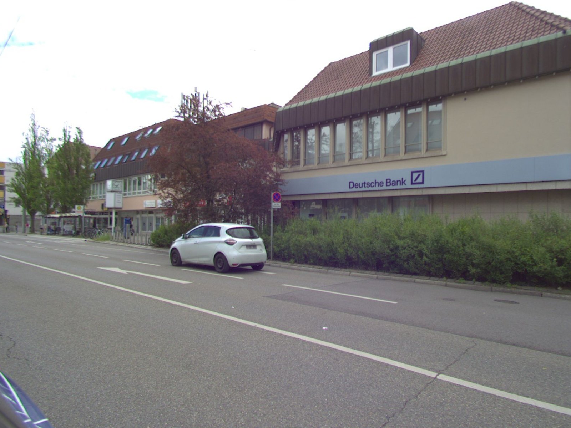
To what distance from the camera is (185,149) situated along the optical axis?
17.7 m

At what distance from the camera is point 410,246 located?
33.8ft

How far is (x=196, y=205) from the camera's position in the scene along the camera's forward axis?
810 inches

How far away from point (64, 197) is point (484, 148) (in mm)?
41626

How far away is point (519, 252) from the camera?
326 inches

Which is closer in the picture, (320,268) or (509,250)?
(509,250)

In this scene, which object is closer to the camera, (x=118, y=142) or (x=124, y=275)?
(x=124, y=275)

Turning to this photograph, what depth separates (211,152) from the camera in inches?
759

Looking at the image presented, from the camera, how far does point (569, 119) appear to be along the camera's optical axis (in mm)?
12367

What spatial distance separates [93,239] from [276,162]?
84.6 feet

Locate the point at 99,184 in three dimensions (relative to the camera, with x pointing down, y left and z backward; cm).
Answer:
(-400, 2588, -5023)

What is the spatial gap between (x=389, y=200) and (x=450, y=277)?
317 inches

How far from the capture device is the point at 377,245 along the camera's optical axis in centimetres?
1107

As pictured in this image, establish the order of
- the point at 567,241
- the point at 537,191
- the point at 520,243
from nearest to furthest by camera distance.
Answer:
the point at 567,241 → the point at 520,243 → the point at 537,191

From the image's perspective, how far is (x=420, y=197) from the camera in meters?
17.3

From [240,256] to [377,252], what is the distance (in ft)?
13.8

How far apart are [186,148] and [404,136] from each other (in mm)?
11113

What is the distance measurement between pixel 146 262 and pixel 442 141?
44.3 ft

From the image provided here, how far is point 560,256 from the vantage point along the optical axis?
7.90 meters

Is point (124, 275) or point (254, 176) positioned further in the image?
point (254, 176)

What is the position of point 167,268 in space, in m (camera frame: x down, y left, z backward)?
(1.82, 4.05, -12.41)

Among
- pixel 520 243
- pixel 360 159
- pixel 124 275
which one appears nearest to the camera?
pixel 520 243

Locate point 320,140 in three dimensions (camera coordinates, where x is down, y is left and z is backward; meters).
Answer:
(-4.08, -2.02, -20.31)
